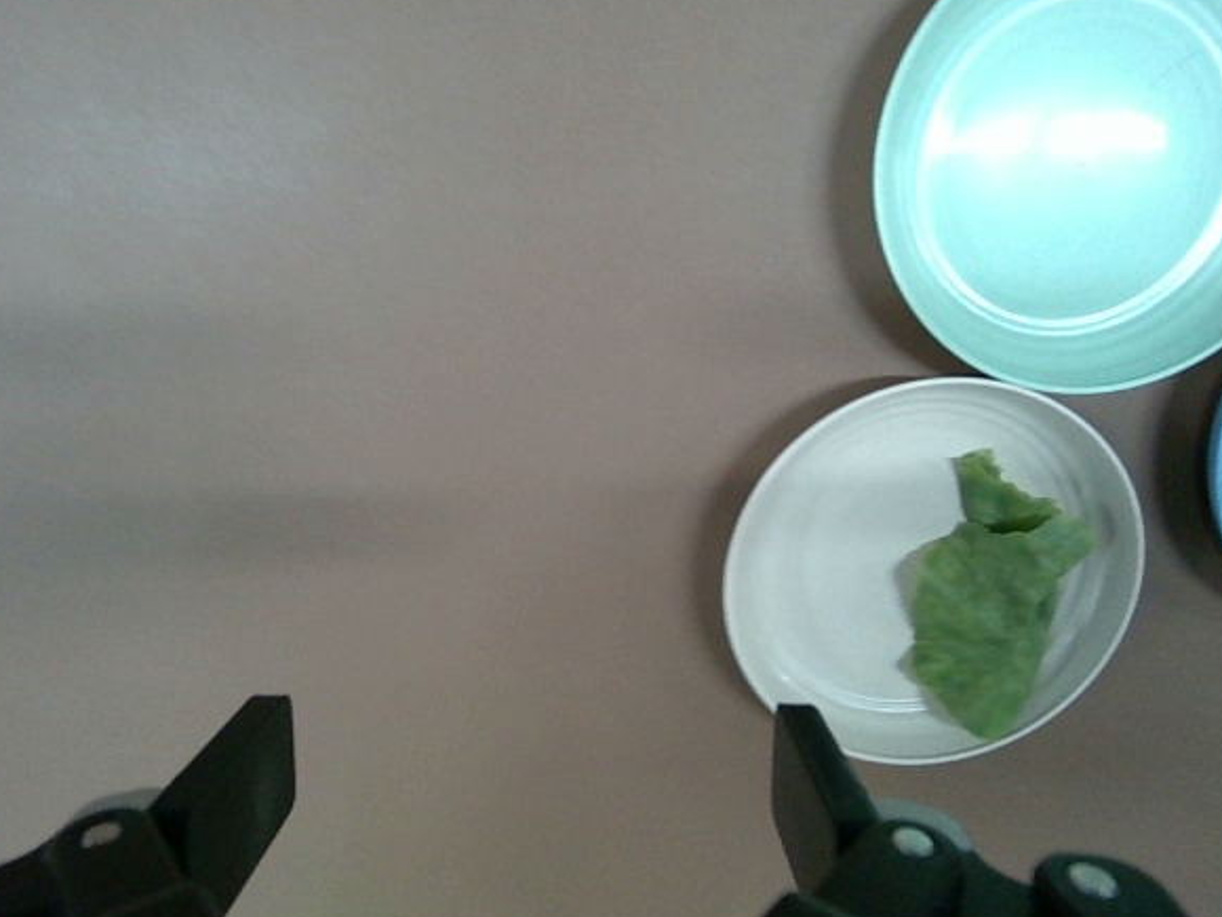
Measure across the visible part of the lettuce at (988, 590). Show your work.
Real size ~ 11.4 cm
Opposite edges: (942, 703), (1027, 496)
Size in the image = sqrt((1027 - 942)**2 + (703 - 496)**2) = 224 px
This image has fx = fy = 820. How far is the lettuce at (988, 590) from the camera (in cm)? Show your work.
Distance from the camera = focal length * real size / size in the image = 820 * 11.4 / 224 = 41.7 cm
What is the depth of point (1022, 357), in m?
0.368
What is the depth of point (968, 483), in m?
0.390
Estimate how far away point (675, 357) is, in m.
0.382
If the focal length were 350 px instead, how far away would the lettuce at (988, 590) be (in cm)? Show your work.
Distance from the camera = focal length * real size / size in the image = 350 * 11.4 / 224 = 17.8 cm
